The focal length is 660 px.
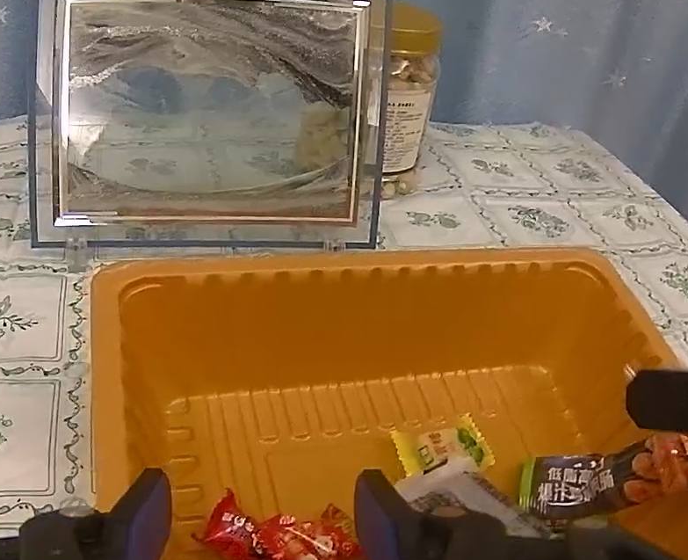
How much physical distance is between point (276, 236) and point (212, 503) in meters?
0.19

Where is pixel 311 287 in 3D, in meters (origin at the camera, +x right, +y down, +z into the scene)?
(-0.015, 0.004, 0.301)

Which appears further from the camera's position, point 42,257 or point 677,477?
point 42,257

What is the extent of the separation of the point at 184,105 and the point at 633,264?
1.185 ft

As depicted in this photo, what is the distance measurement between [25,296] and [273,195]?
6.35 inches

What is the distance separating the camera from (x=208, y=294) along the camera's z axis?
0.939 feet

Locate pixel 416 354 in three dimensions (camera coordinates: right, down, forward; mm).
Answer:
(38, 38, 340)

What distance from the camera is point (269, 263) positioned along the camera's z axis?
11.58 inches

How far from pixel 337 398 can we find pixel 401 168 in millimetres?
229

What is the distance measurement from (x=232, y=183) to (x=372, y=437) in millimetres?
178

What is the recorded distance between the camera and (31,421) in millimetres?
278

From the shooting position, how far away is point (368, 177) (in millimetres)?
415

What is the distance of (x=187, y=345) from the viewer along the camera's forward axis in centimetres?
29.4

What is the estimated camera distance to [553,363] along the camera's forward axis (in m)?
0.36

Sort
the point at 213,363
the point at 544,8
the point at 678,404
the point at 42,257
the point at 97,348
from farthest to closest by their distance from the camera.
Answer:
the point at 544,8 > the point at 42,257 > the point at 213,363 > the point at 97,348 > the point at 678,404

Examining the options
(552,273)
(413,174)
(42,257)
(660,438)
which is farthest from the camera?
(413,174)

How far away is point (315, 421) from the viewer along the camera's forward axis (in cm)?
31.2

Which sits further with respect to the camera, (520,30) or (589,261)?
(520,30)

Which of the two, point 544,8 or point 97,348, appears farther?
point 544,8

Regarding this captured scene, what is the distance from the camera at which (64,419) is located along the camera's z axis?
28.4 cm

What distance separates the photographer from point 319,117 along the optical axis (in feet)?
1.30

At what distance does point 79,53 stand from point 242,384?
21.3cm

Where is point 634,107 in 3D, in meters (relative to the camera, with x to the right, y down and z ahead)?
(0.406, -0.240, 0.824)
